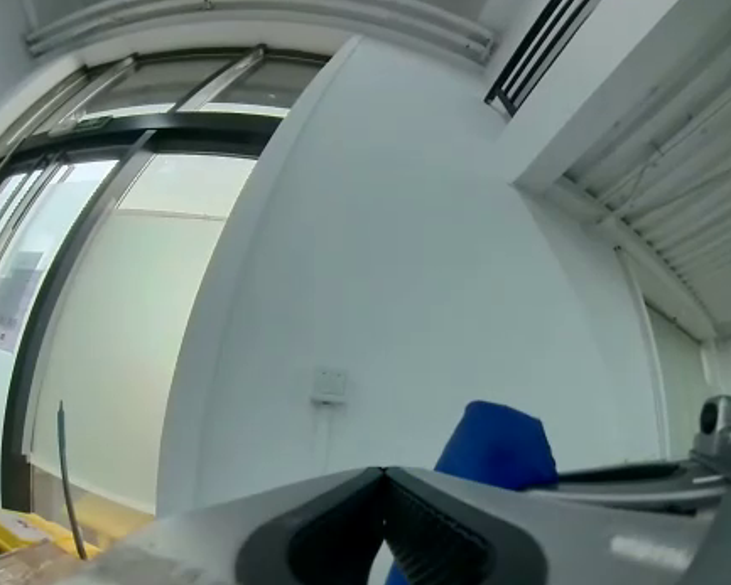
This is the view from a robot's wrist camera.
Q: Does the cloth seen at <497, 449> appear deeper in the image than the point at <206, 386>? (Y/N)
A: N.
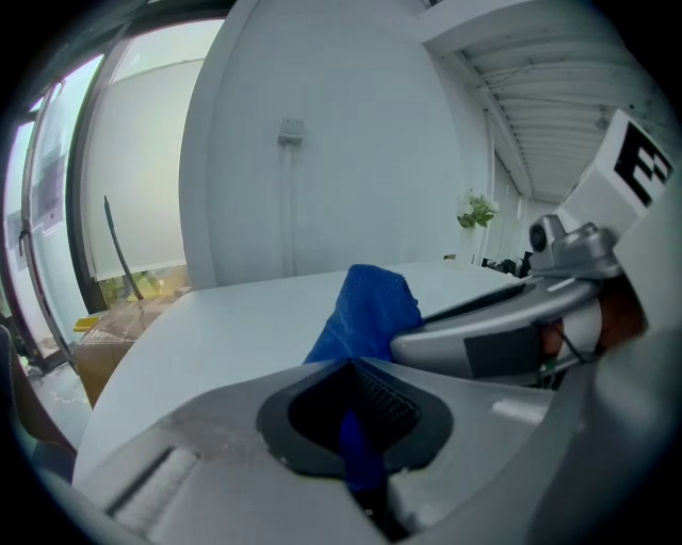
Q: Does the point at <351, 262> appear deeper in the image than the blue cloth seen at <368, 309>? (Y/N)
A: Y.
